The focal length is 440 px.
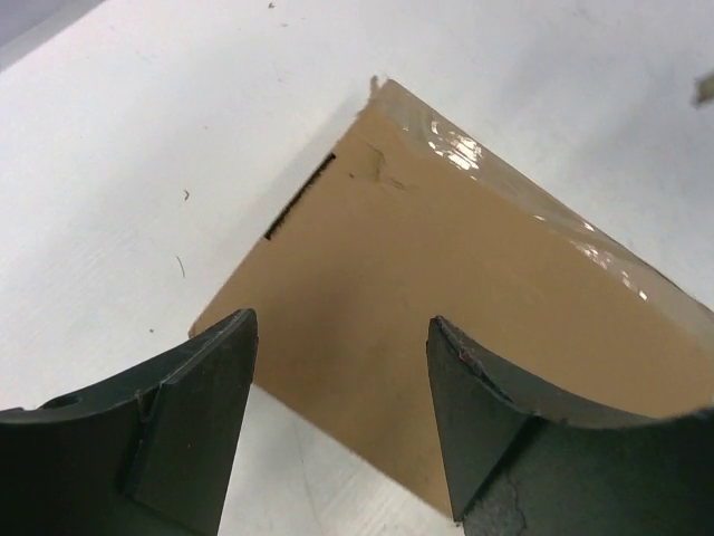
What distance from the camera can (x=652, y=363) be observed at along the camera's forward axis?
25.6cm

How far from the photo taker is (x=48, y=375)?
0.246 meters

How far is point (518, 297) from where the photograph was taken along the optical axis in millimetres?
251

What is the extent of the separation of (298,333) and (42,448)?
181mm

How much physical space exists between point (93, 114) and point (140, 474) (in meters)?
0.283

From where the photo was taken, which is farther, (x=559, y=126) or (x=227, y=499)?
(x=559, y=126)

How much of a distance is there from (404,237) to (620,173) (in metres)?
0.221

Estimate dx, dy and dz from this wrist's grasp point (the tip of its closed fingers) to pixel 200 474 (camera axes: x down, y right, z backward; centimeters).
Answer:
(2.9, -3.0, 5.0)

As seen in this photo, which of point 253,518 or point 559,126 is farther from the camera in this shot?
point 559,126

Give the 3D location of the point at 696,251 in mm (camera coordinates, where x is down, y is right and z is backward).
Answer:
(-17, 273, -346)

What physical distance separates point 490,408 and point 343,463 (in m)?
0.210

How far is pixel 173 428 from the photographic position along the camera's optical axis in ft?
0.275

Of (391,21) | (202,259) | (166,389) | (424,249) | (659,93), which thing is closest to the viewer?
(166,389)

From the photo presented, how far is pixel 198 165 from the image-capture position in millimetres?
286

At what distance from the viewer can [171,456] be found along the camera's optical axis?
0.083 meters

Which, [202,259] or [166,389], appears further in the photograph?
[202,259]

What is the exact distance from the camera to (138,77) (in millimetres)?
291

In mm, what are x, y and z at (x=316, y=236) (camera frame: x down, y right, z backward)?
(-20, -21, -236)

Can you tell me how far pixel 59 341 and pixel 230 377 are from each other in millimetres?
189

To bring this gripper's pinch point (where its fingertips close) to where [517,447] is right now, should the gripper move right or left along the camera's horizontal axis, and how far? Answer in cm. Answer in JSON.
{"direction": "right", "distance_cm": 2.9}

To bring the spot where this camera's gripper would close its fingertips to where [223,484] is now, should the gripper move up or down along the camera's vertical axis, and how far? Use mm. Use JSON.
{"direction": "down", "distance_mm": 40}

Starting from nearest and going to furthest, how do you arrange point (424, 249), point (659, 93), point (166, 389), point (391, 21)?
point (166, 389), point (424, 249), point (391, 21), point (659, 93)

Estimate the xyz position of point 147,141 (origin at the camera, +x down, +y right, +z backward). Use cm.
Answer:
(-8.6, -13.5, -28.3)

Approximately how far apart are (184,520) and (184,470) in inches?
0.45

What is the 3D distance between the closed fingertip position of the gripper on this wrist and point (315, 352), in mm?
86

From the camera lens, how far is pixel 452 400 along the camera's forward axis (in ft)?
0.353

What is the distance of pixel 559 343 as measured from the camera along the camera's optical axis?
251 millimetres
